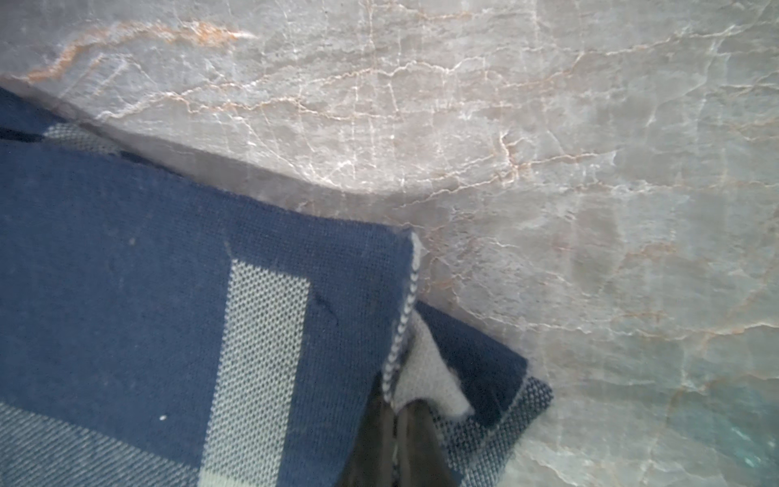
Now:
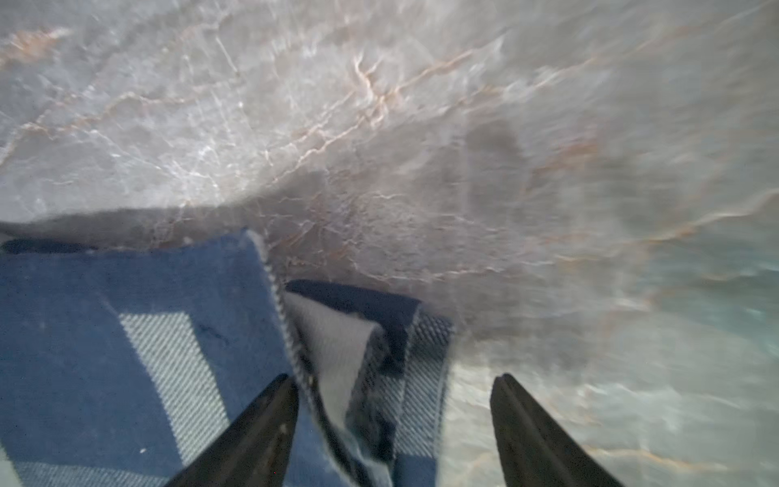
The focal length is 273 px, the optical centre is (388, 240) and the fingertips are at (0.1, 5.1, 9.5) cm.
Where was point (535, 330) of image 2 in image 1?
[610, 395]
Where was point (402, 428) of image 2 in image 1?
[467, 483]
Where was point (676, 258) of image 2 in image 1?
[730, 352]
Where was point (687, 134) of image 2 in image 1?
[740, 256]
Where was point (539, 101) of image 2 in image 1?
[637, 203]
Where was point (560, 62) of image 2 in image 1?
[655, 180]
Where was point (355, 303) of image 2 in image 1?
[459, 342]
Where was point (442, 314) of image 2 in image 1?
[532, 366]
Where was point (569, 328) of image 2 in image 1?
[639, 398]
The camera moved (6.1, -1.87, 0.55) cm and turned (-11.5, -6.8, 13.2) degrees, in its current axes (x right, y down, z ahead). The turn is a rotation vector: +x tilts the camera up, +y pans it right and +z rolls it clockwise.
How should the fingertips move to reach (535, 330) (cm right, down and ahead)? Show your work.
Match in image 1: (610, 395)
Lens distortion: small
Without the rotation = (610, 395) rotated by (11.5, 6.8, -13.2) degrees = (675, 284)
Parallax in x = 675 - 535 = 140 px
Pixels from centre = 675 - 388 = 287 px
Depth = (focal length * move right - pixels from centre * move ahead) / parallax = (273 * 6.1 - 287 * 0.55) / 140 = (1665.3 - 157.85) / 140 = 1507.45 / 140 = 10.8 cm
Right of the camera ≈ 5.8 cm
Down from the camera ≈ 3.3 cm
Offset = (right, down, depth) - fingertips = (5.8, 3.3, 10.8) - (0.1, 5.1, 9.5) = (5.7, -1.8, 1.3) cm
Between the fingers? no
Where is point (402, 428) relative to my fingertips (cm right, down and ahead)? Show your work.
Match in image 1: (467, 483)
Lens distortion: small
Without the rotation = (467, 483) rotated by (11.5, 6.8, -13.2) degrees = (534, 384)
Parallax in x = 534 - 402 = 132 px
Pixels from centre = 534 - 388 = 146 px
Depth = (focal length * move right - pixels from centre * move ahead) / parallax = (273 * 6.1 - 146 * 0.55) / 132 = (1665.3 - 80.3) / 132 = 1585 / 132 = 12.0 cm
Right of the camera ≈ 0.6 cm
Down from the camera ≈ 7.7 cm
Offset = (right, down, depth) - fingertips = (0.6, 7.7, 12.0) - (0.1, 5.1, 9.5) = (0.5, 2.6, 2.5) cm
Between the fingers? no
